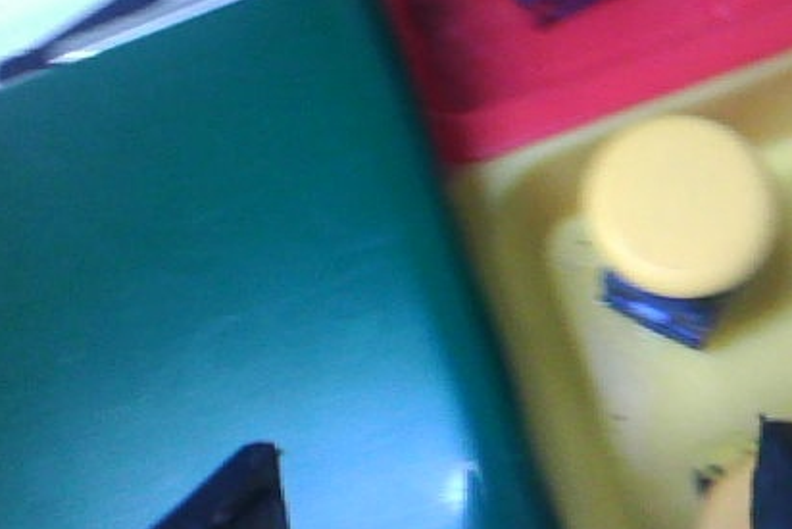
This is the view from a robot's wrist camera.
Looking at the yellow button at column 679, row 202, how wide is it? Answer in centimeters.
3.7 centimeters
